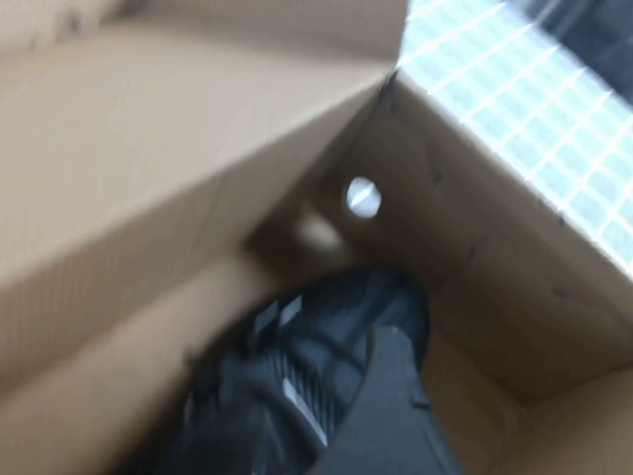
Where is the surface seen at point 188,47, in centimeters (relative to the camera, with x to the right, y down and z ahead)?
(-6.6, -10.9, 32.2)

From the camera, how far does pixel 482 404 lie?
36.9 cm

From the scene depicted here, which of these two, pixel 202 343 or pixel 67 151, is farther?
pixel 202 343

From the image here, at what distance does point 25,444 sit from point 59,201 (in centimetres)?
12.6

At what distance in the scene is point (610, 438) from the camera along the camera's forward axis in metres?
0.27

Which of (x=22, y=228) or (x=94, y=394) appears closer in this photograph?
(x=22, y=228)

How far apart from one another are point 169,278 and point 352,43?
6.24 inches

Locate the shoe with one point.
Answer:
(288, 387)

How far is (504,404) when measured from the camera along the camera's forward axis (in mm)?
375

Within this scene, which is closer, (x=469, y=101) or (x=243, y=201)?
(x=243, y=201)

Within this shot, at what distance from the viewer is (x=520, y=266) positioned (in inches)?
12.94

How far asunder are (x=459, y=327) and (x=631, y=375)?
0.10 metres

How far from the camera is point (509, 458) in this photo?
33.2 centimetres

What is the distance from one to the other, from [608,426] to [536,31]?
1.720 feet

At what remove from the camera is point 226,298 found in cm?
33.8

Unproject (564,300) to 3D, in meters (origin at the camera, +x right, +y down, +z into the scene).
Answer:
(0.133, 0.026, 0.321)

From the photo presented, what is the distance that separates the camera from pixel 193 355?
0.31 meters

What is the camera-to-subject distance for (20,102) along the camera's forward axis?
263mm
